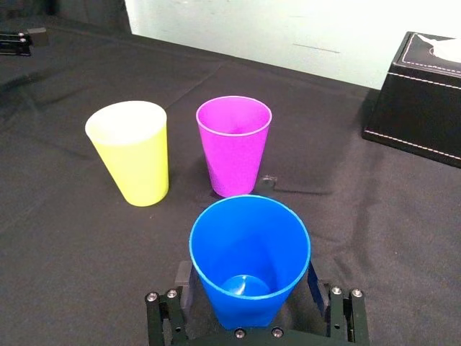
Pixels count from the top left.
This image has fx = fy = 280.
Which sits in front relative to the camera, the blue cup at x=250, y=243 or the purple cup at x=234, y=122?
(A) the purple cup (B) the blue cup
B
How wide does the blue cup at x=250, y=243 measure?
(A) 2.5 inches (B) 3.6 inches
A
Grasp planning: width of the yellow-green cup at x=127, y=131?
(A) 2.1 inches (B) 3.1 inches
A
